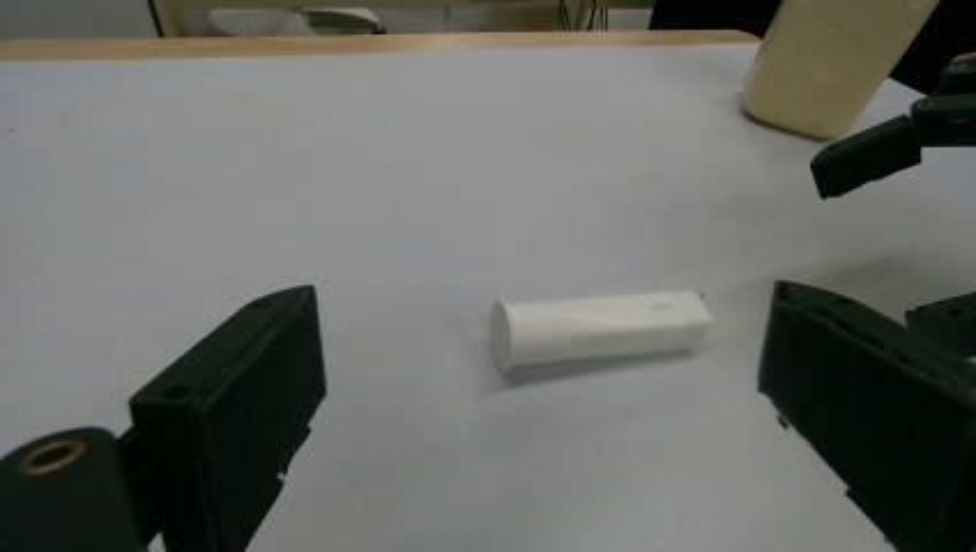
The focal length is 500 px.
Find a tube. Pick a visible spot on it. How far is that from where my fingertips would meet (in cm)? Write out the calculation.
Where the fingertips would meet: at (531, 309), depth ≈ 11.4 cm
Tube: at (599, 330), depth ≈ 19.3 cm
Forward = object depth - fingertip depth = 19.3 - 11.4 = 7.9 cm
Right of the fingertips ≈ 3.3 cm
Down from the fingertips ≈ 1.3 cm
Distance = √(forward² + right² + down²) = √(7.9² + 3.3² + 1.3²) = 8.7 cm
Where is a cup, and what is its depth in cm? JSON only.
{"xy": [829, 58], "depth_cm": 35.0}
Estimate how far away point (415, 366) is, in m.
0.194
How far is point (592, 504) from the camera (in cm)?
16.4
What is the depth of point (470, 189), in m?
0.284
